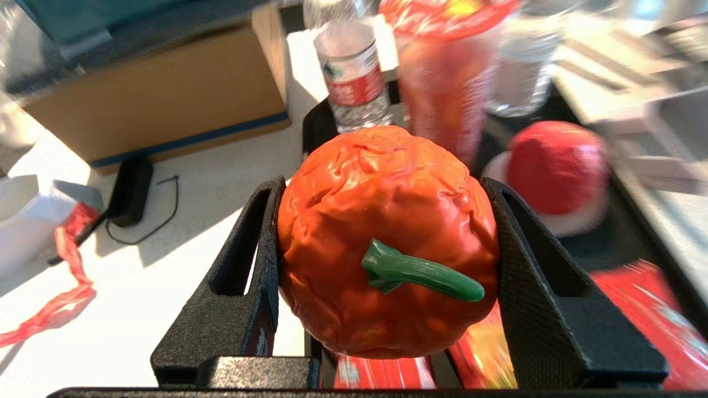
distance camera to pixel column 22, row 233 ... 42.4 cm.
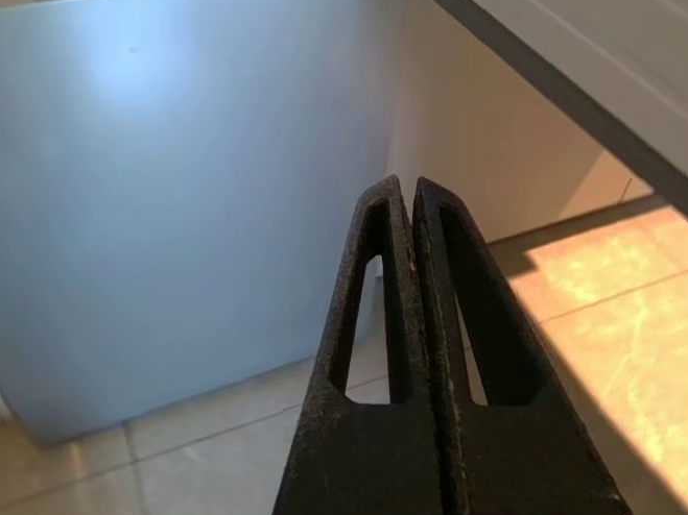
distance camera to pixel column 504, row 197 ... 134.5 cm.
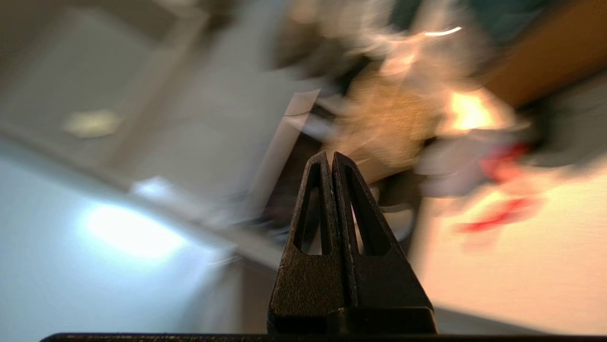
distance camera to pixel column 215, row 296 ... 65.2 cm.
